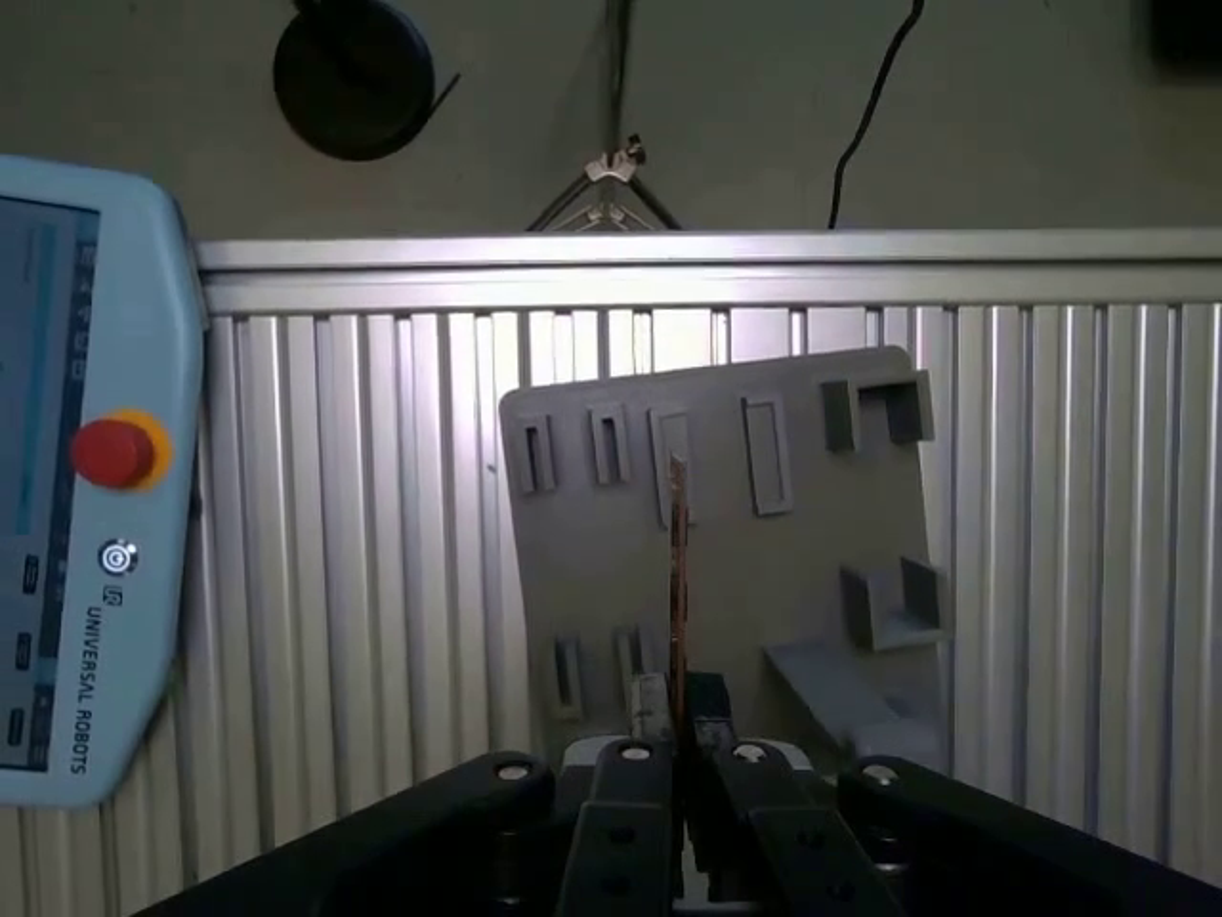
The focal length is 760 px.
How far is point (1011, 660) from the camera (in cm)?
39.5
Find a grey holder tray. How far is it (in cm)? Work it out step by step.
Pixel: (816, 600)
Edges: (524, 595), (927, 556)
Span in pixels = sqrt((927 - 524)^2 + (595 - 556)^2) = 405 px
Actual span: about 20.5 cm
Distance from the camera = focal length * actual span / span in pixels = 760 * 20.5 / 405 = 38.5 cm
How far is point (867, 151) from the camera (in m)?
1.155
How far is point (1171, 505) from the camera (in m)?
0.393
